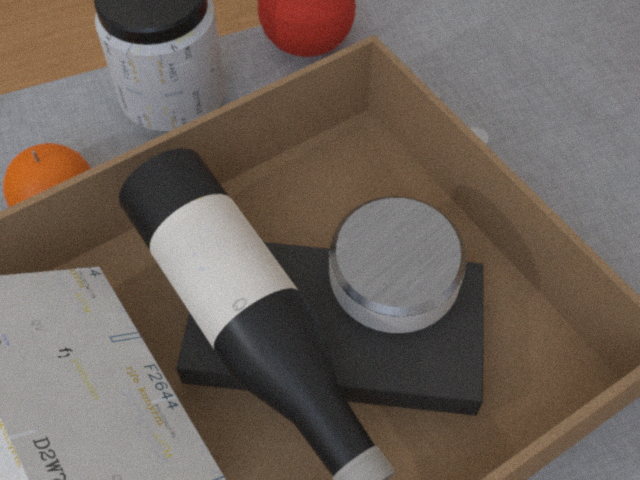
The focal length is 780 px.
(1) Compute the depth of the can at (396, 264) in camera coordinates. I need it in centimetres. Digits only.
Solution: 47.8
(2) Compute the depth of the bottle at (247, 306) in camera coordinates. I need it in centimetres. Digits only.
Solution: 43.4
(3) Compute the depth of the spot at (36, 150) in camera coordinates. I need it in centimetres. Digits only.
Solution: 53.9
(4) Compute the depth of the spot at (578, 215) in camera coordinates. I need it in centimetres. Digits only.
Solution: 57.6
